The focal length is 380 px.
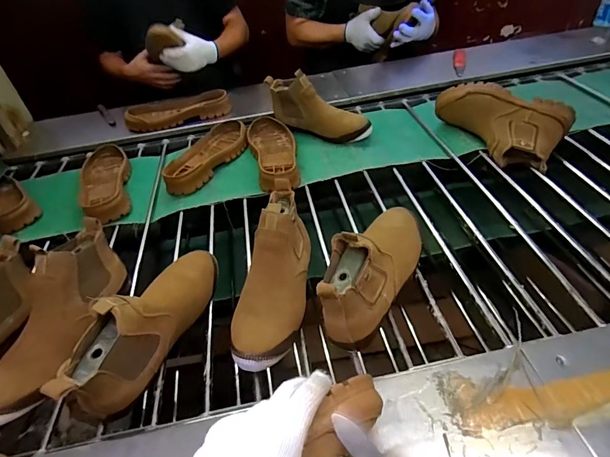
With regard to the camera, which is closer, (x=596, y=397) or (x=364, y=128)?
(x=596, y=397)

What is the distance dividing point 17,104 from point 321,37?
1007 millimetres

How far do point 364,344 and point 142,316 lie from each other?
0.30 meters

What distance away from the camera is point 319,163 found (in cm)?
91.1

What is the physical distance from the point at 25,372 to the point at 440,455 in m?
0.55

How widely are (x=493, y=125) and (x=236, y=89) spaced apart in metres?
0.97

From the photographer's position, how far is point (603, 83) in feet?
3.48

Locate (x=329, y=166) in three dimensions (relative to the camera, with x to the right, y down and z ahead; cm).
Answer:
(5.8, -14.7, 89.3)

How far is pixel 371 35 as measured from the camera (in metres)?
1.31

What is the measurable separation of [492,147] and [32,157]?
1173mm

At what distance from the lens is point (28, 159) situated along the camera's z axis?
1.03 meters

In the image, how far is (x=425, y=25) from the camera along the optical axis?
121.4 centimetres

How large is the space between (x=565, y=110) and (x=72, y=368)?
39.86 inches

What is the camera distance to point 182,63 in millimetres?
1154

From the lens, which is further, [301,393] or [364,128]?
[364,128]

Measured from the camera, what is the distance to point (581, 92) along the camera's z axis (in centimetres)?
103.8

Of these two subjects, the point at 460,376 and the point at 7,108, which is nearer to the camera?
the point at 460,376

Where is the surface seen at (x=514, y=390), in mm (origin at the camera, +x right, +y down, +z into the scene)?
(249, 192, 449)

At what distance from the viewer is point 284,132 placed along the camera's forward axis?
103.0 cm

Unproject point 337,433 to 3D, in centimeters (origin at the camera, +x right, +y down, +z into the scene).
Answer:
(2.9, 18.2, 33.7)

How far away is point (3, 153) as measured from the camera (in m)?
1.03

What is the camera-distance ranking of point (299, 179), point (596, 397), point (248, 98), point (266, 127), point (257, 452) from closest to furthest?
point (257, 452)
point (596, 397)
point (299, 179)
point (266, 127)
point (248, 98)

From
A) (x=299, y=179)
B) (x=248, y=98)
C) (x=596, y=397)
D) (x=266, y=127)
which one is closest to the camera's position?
(x=596, y=397)
